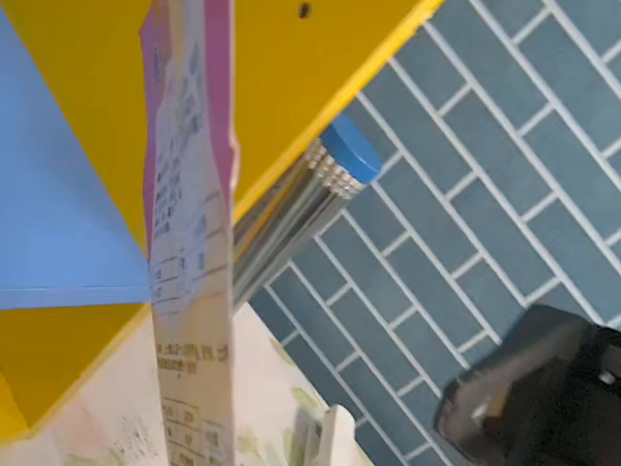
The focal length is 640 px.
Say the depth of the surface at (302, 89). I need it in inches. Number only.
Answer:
11.4
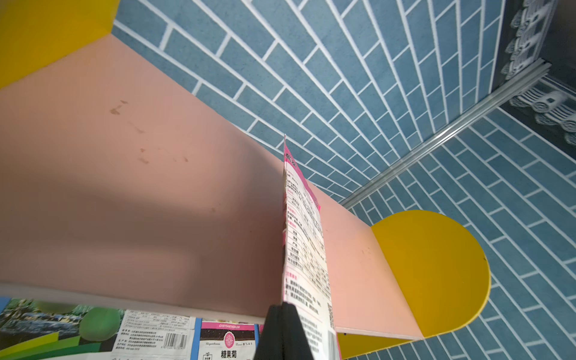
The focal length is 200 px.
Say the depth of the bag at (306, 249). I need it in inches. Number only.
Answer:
5.5
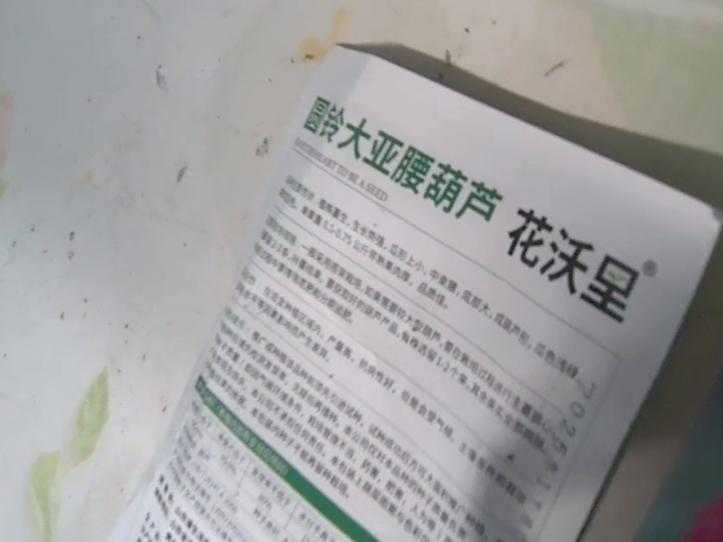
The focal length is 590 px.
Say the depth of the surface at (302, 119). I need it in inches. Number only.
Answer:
6.4
